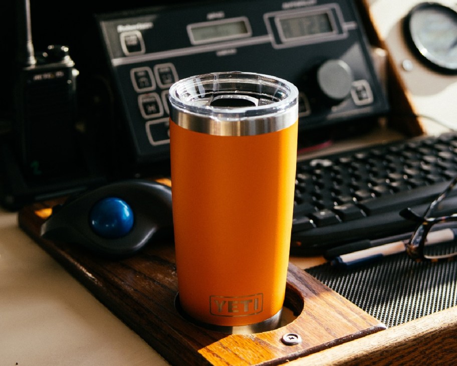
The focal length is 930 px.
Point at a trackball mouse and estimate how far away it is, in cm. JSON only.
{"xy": [112, 217], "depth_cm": 70.0}
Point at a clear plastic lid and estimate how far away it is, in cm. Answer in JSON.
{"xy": [234, 103], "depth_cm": 59.9}
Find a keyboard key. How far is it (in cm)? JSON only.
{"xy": [324, 217], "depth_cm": 73.9}
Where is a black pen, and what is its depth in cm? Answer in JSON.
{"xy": [363, 245], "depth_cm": 72.9}
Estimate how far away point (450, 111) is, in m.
0.984
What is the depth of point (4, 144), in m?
0.861
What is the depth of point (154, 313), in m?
0.635
